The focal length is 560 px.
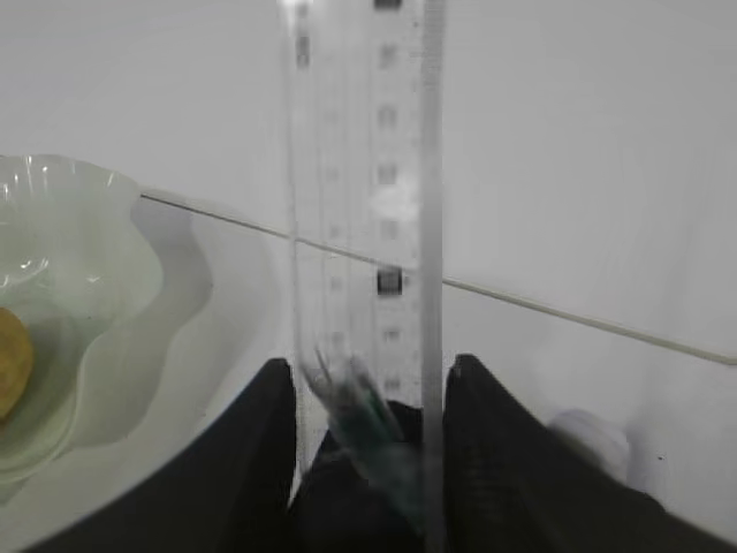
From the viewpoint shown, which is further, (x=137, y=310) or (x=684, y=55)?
(x=684, y=55)

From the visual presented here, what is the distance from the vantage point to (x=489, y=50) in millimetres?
406

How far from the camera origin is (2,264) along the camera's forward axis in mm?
333

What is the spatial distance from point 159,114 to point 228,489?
0.41 meters

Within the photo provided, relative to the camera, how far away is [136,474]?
0.25 metres

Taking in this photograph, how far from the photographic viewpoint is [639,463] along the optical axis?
0.21m

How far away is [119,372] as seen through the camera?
0.29 m

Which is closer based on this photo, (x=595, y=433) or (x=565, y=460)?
(x=565, y=460)

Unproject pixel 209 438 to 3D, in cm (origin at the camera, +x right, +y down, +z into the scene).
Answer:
(-2.4, 2.8, 8.5)

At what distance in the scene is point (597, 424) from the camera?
225 mm

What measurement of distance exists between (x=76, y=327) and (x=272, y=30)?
0.989 feet

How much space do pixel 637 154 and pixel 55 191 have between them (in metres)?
0.32

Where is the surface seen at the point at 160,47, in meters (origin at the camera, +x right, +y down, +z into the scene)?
(-0.185, -0.183, 0.502)

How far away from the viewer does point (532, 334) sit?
0.26 metres

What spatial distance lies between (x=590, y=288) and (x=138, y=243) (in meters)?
0.21

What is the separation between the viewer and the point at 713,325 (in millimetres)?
243

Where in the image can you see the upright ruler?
[365, 230]

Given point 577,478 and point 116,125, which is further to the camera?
point 116,125
